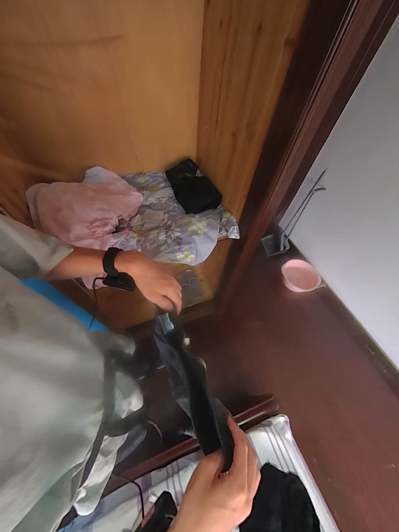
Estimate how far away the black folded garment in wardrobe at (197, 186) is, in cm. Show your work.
Edge pixels: (174, 163), (209, 210)
Physical span ≈ 30.6 cm
Span in the image = √((209 − 174)² + (210 − 163)²) = 59 px
Focal length ≈ 190 px
Depth = focal length × physical span / span in the image = 190 × 30.6 / 59 = 98.5 cm
